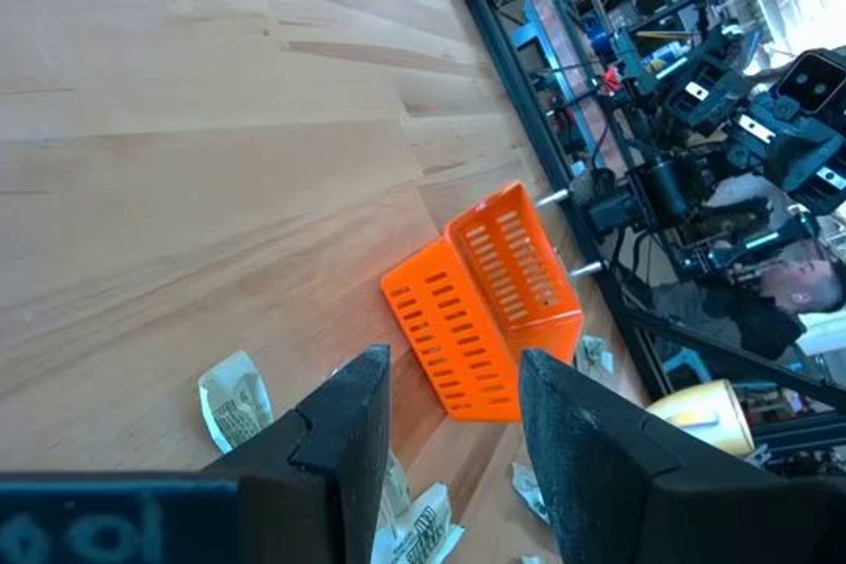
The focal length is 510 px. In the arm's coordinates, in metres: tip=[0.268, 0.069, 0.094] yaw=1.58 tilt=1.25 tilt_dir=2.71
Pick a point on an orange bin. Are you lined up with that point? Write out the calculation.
Orange bin: at (517, 312)
Going straight down, the gripper lands at: (187, 474)
Gap right in the image ≈ 0.212 m
Gap up in the image ≈ 0.175 m
Image right, in the arm's axes = (cos(yaw), sin(yaw)) = (cos(1.58), sin(1.58)) = (-0.009, 1.000)
Image up, in the arm's axes = (-sin(yaw), cos(yaw)) = (-1.000, -0.009)
Move = gap right * image right + gap up * image up = 0.212 * (-0.009, 1.000) + 0.175 * (-1.000, -0.009) = (-0.177, 0.210) m
Target = tip + move = (0.268, 0.069) + (-0.177, 0.210) = (0.091, 0.279) m
Distance to move = sqrt((-0.177)^2 + 0.210^2) = 0.275 m
Lined up (within 0.02 m)? 0.275 >= 0.02, so no
